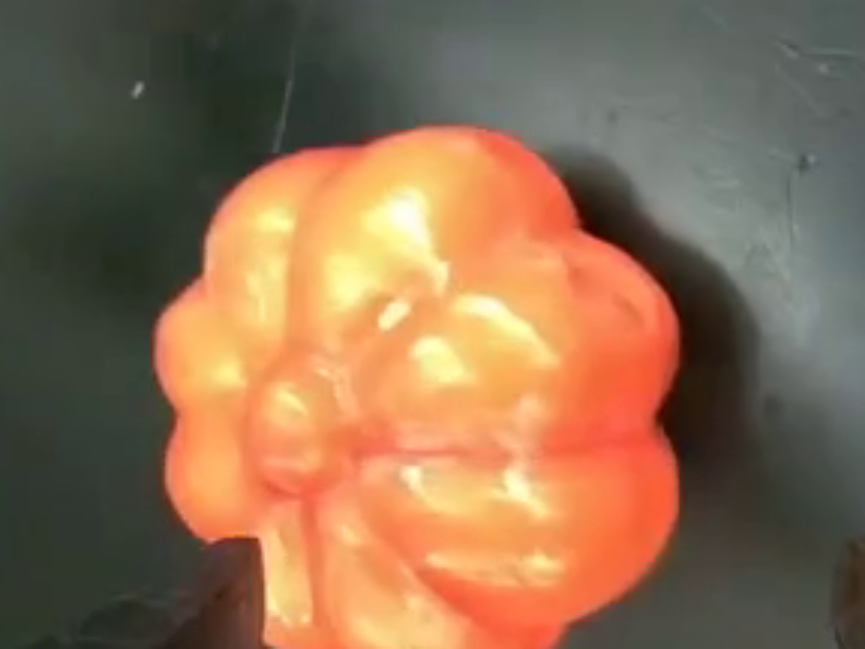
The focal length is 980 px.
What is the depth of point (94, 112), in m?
0.240
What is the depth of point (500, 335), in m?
0.127
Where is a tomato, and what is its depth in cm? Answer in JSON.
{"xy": [415, 344], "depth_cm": 13.1}
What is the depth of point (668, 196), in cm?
17.2
